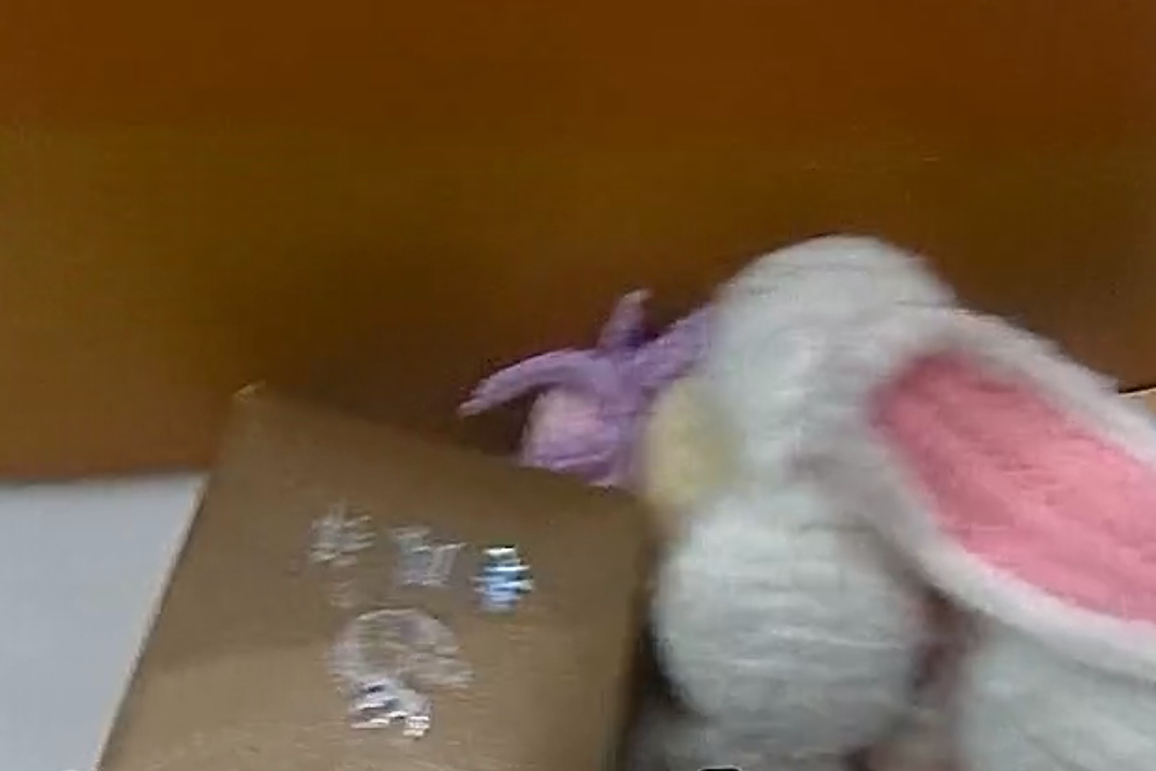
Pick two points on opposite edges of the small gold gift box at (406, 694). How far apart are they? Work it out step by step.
True size ≈ 5.7 cm
Opposite edges: (153, 615), (617, 760)
Size in pixels = √((617 - 153)² + (760 - 615)²) = 486 px
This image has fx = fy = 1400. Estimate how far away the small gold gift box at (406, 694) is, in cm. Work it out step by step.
Distance from the camera = focal length × true size / size in pixels = 1400 × 5.7 / 486 = 16.4 cm
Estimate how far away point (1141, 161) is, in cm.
19.0
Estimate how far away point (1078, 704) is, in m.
0.139
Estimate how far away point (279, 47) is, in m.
0.149
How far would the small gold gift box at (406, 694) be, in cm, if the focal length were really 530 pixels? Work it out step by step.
Distance from the camera = focal length × true size / size in pixels = 530 × 5.7 / 486 = 6.2 cm
